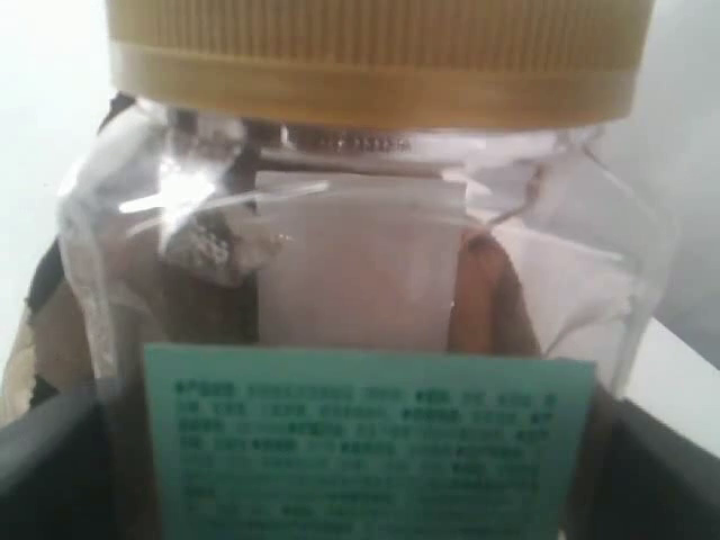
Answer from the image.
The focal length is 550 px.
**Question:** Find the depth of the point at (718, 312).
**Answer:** 0.581 m

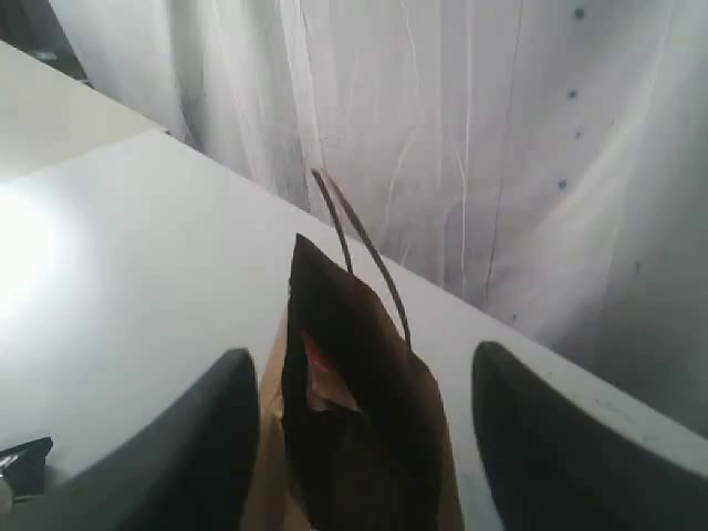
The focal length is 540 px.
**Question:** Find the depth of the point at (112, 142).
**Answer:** 1.079 m

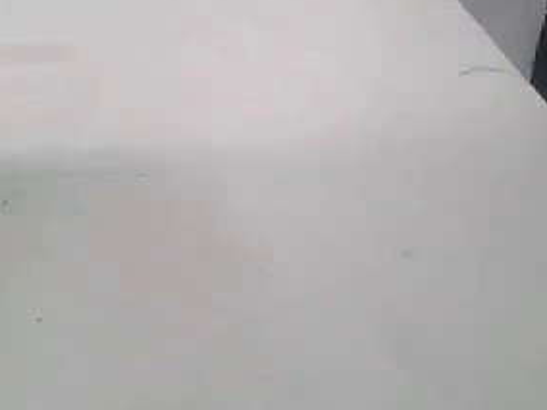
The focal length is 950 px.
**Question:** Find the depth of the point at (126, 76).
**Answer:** 0.600 m

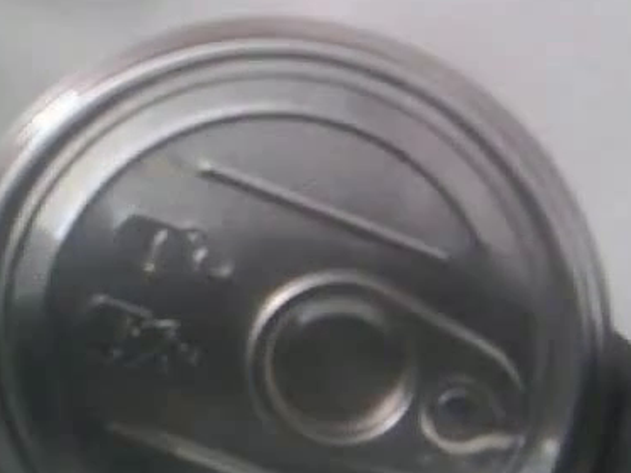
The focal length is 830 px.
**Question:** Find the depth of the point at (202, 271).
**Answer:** 0.091 m

